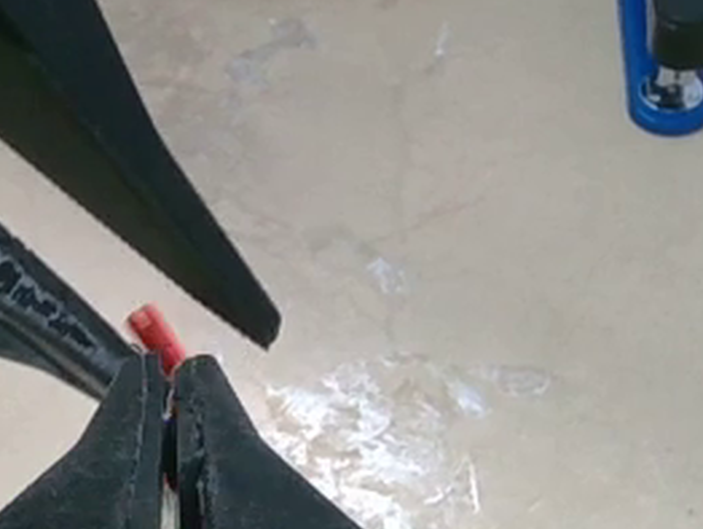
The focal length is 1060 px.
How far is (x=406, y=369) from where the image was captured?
458 millimetres

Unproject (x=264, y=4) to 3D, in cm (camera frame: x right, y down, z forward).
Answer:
(-5.1, -15.1, 61.2)

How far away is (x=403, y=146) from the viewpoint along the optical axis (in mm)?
535

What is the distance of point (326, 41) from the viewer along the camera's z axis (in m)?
0.587

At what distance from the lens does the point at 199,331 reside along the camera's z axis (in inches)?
18.86

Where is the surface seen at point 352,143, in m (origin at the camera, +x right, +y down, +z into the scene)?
(-0.001, -0.061, 0.540)

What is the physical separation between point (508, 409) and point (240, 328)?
11.23 inches

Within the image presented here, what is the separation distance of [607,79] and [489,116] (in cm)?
6.2

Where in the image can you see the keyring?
[154,331]

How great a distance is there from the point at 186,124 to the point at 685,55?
0.244 m

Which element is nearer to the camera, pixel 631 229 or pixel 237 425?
pixel 237 425

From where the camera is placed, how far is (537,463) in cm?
42.8

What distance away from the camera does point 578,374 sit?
450 millimetres

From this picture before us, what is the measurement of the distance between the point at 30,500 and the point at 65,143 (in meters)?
0.077

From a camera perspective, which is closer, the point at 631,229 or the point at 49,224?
the point at 631,229

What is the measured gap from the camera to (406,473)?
429 millimetres

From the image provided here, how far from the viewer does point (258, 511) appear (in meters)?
0.090

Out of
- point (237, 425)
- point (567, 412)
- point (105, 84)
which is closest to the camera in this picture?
point (237, 425)
